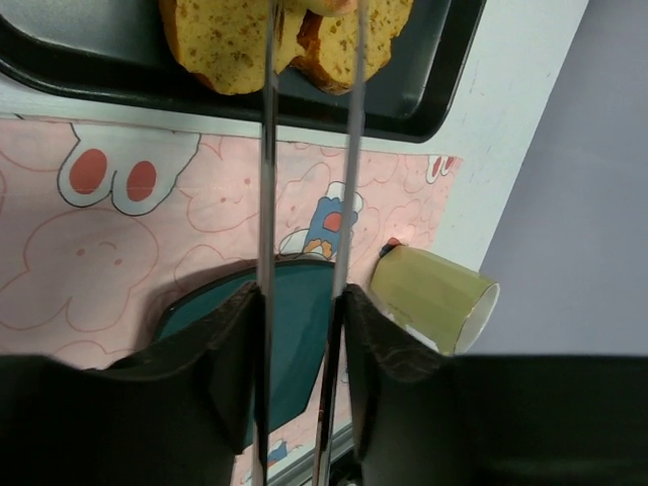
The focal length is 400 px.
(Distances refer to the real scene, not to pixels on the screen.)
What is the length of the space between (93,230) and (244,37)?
12.0cm

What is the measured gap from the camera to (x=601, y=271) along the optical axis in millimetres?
646

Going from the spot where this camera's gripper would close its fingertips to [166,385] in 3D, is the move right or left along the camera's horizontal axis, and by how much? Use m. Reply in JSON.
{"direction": "left", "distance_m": 0.017}

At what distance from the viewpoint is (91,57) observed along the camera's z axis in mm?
166

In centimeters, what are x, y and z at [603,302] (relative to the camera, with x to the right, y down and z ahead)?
(47.5, 9.1, 64.9)

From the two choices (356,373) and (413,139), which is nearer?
(356,373)

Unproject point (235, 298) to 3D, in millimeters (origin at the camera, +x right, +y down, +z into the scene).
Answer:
(-26, 16, 126)

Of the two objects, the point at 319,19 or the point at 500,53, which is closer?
the point at 319,19

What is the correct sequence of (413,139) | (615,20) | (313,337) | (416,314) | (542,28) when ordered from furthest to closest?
(615,20) → (542,28) → (416,314) → (313,337) → (413,139)

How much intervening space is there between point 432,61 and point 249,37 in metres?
0.213

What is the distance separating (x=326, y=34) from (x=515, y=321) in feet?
2.274

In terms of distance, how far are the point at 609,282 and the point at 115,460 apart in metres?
0.777

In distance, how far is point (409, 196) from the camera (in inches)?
16.39

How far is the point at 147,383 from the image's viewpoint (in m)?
0.053

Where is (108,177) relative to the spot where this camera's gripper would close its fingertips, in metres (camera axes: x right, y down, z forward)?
(-0.096, -0.050, 0.043)

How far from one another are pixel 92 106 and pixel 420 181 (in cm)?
32.4

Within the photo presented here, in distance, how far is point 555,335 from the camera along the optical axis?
705 millimetres

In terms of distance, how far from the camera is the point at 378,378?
69mm

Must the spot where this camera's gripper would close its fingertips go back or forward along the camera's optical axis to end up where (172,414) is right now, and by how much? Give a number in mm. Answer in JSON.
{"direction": "back", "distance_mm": 88}

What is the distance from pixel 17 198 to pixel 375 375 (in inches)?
6.90

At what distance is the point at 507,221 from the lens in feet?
2.406

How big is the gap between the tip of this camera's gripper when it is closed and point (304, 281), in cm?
16.5

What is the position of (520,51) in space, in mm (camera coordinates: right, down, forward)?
(241, -231, 463)

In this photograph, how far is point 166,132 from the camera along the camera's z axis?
0.203 m

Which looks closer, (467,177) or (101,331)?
(101,331)

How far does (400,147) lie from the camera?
36.6 cm

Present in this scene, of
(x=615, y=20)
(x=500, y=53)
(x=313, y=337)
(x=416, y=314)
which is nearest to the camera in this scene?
(x=313, y=337)
